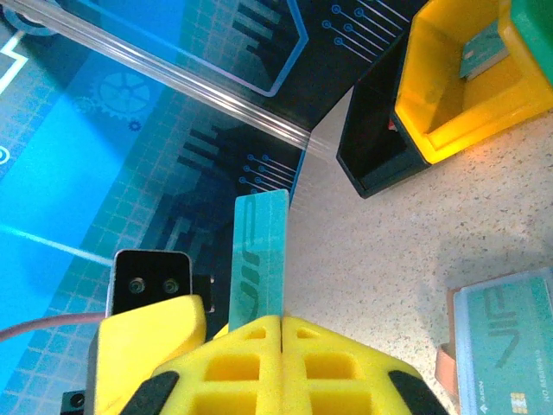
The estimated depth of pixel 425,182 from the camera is fifteen inches.
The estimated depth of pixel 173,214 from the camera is thirty-one inches.
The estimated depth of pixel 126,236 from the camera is twenty-nine inches.
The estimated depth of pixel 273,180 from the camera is thirty-six inches.
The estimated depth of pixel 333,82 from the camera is thirty-one inches.
